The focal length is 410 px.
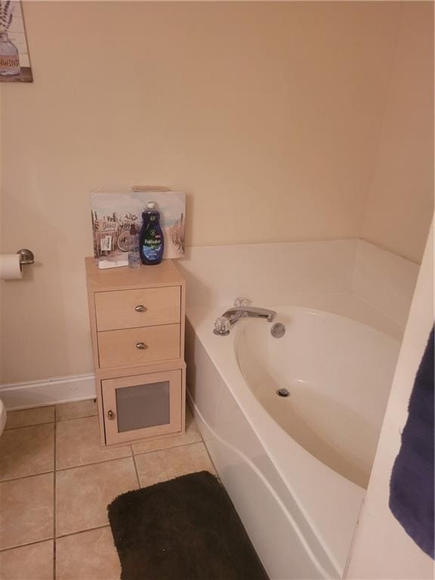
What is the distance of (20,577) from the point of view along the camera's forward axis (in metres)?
1.21

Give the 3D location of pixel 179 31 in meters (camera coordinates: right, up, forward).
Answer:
(-0.14, 0.96, 1.53)

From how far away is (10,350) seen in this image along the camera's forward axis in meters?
1.76

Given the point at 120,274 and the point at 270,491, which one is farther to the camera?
the point at 120,274

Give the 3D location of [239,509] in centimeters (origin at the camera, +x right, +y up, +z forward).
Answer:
(8, -75, 139)

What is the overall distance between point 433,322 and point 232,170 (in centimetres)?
147

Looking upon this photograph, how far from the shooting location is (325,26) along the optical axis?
1676mm

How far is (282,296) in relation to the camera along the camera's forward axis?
6.81 ft

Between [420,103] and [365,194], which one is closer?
[420,103]

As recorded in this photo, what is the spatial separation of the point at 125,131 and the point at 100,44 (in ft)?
0.98

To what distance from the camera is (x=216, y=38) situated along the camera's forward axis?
5.16 feet

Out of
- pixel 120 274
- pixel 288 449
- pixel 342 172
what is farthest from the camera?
pixel 342 172

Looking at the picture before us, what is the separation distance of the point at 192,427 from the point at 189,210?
0.97 meters

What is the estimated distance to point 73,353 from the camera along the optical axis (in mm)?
1874

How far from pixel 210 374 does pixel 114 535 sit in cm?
62

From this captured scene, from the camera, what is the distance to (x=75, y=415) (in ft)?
6.10

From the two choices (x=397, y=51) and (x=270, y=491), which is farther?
(x=397, y=51)

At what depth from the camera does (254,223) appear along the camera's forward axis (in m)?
1.91

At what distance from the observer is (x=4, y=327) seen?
67.9 inches

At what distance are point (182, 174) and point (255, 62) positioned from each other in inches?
20.9

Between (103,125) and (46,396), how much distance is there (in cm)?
122

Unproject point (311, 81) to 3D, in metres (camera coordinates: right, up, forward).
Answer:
(0.40, 0.89, 1.75)

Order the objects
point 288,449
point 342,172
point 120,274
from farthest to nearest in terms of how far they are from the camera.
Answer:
point 342,172 → point 120,274 → point 288,449
